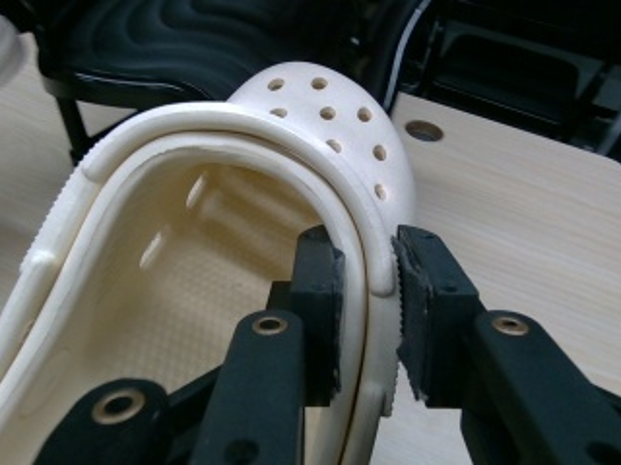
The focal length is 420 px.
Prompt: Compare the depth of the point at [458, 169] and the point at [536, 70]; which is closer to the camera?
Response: Of the point at [458, 169] and the point at [536, 70], the one in front from the camera's view is the point at [458, 169].

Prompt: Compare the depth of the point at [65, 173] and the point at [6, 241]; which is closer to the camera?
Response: Of the point at [65, 173] and the point at [6, 241], the one in front from the camera's view is the point at [6, 241].

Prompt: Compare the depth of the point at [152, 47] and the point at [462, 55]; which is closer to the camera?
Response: Of the point at [152, 47] and the point at [462, 55], the one in front from the camera's view is the point at [152, 47].

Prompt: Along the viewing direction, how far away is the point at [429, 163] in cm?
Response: Measured from the camera, the point at [429, 163] is 47.0 centimeters away.

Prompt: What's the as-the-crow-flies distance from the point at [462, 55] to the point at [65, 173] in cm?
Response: A string stretched from the point at [462, 55] to the point at [65, 173] would measure 124.7 centimeters.

